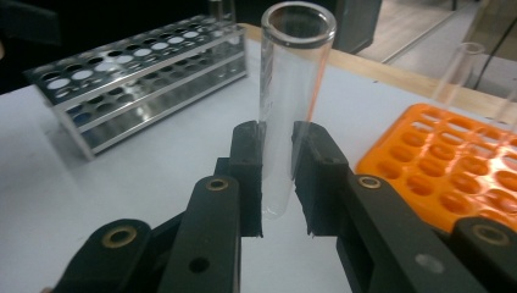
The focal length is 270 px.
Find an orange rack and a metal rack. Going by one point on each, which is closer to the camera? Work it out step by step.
Orange rack: pixel (444, 155), depth ≈ 20.7 cm
Metal rack: pixel (171, 78), depth ≈ 32.3 cm
Depths: 20.7 < 32.3
Closer: orange rack
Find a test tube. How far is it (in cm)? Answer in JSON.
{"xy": [299, 22], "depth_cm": 7.1}
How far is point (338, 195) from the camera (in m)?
0.081
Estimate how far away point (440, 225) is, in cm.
16.9
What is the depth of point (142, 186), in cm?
25.8
